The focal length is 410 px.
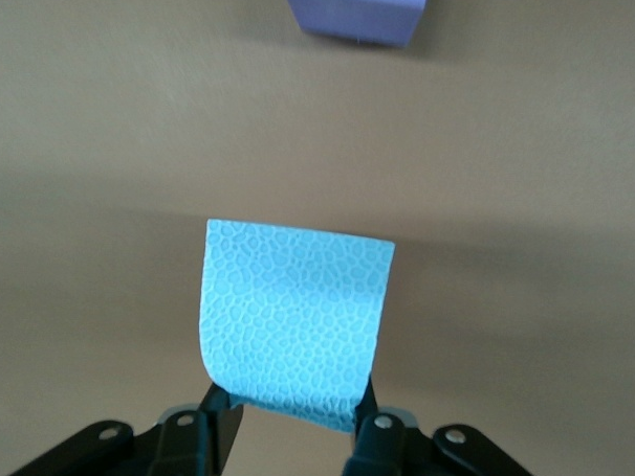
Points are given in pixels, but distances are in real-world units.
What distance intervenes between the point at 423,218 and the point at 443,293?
0.158 feet

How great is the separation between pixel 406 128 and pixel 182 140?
129 millimetres

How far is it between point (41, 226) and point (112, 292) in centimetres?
6.0

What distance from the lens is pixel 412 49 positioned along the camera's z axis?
21.9 centimetres

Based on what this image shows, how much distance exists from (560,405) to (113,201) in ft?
1.01

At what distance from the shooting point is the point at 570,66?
0.21 metres

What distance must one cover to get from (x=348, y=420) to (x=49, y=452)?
0.08 m

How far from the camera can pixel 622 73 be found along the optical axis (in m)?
0.21

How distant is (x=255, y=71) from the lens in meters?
0.23

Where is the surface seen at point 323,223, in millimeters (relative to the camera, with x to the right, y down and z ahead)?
(3, -9, 241)

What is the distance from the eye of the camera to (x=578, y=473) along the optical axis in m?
0.26

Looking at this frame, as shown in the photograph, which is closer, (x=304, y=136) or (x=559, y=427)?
(x=304, y=136)

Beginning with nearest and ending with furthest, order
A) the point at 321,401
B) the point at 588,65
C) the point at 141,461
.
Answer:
the point at 141,461 < the point at 321,401 < the point at 588,65

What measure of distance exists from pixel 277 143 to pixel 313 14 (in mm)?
70

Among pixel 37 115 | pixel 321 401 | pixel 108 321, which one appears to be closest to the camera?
pixel 321 401

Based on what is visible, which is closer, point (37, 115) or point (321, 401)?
point (321, 401)

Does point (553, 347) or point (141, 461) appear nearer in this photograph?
point (141, 461)

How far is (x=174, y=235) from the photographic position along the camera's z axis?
25.0 cm

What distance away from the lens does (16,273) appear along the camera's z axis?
0.862ft

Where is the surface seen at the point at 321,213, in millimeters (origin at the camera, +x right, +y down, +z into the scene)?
(2, -14, 240)

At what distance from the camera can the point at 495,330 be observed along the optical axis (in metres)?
0.25

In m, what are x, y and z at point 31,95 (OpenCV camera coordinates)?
(-0.168, -0.084, 0.239)

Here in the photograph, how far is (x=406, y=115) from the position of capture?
0.23 metres
